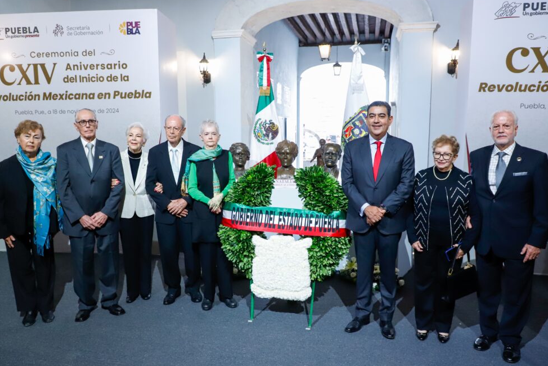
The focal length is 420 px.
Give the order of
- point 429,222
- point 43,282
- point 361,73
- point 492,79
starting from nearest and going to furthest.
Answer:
1. point 429,222
2. point 43,282
3. point 492,79
4. point 361,73

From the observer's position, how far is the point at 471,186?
106 inches

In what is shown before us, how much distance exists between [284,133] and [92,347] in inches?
354

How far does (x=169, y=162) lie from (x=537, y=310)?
3288 mm

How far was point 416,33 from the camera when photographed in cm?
498

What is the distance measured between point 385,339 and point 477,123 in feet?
7.88

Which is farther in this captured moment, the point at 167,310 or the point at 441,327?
the point at 167,310

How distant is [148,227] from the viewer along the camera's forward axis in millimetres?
3638

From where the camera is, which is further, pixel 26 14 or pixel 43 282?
pixel 26 14

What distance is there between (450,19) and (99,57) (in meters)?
4.03

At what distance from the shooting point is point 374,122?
2.87 meters

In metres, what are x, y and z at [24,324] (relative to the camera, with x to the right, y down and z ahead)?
(-1.92, 1.08, 3.24)

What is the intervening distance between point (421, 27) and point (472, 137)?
5.23 ft

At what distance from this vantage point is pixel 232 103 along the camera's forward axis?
5.66 meters

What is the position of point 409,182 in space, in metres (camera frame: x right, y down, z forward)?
(0.92, 0.00, 2.84)

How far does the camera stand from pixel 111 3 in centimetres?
583

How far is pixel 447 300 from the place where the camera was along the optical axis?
284 centimetres

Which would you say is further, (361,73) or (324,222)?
(361,73)

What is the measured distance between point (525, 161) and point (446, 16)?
10.00 ft

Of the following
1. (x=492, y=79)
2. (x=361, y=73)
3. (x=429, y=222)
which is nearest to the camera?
(x=429, y=222)

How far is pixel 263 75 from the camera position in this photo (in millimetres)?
5788

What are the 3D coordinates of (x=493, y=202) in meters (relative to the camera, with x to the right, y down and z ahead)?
(1.38, 0.12, 2.63)

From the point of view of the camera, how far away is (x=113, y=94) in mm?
4630
